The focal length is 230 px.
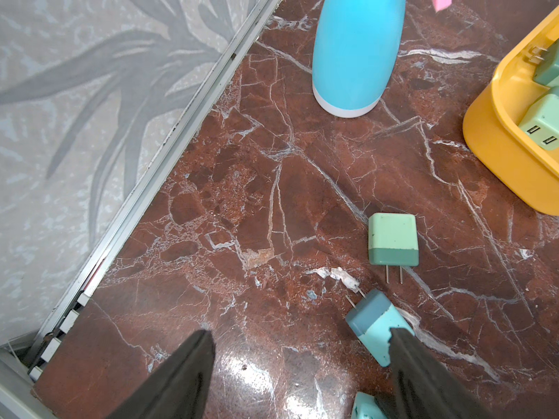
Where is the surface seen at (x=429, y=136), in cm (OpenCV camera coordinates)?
(17.0, -7.8, 25.1)

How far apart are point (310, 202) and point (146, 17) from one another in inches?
9.58

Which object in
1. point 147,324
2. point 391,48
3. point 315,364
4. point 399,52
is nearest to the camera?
point 391,48

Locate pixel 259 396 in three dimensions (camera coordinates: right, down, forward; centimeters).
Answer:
(-1.7, 16.3, 22.2)

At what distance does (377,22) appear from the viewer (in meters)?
0.171

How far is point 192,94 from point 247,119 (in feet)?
0.405

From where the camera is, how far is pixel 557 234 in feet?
0.707

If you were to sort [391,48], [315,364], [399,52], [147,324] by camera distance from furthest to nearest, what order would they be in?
[399,52], [147,324], [315,364], [391,48]

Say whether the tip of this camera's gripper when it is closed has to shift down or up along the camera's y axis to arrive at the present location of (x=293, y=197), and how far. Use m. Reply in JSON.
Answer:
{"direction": "up", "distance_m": 0.062}

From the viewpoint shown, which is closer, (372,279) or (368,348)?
(368,348)

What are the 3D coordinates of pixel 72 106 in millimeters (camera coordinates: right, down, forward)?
(-189, -89, 234)

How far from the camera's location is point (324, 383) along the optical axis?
0.712 feet

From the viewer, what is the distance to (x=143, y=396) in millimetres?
67

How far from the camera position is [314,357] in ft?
0.730

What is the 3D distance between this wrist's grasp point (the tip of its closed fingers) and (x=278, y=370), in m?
0.159

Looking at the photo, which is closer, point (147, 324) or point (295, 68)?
point (147, 324)

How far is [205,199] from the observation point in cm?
26.6

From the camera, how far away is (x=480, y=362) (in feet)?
0.668

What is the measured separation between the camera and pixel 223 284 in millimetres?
246

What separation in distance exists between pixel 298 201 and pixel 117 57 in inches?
8.83

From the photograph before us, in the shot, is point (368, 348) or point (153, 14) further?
point (153, 14)

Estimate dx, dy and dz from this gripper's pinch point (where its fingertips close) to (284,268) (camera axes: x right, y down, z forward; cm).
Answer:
(-0.2, 0.7, 14.7)

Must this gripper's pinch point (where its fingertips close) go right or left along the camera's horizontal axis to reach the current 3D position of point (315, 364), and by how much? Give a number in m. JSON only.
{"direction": "right", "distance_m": 0.027}

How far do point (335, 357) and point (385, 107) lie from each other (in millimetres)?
256

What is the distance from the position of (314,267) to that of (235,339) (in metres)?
0.101

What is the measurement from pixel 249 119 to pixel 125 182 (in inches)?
7.04

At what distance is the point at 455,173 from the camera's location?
0.785 ft
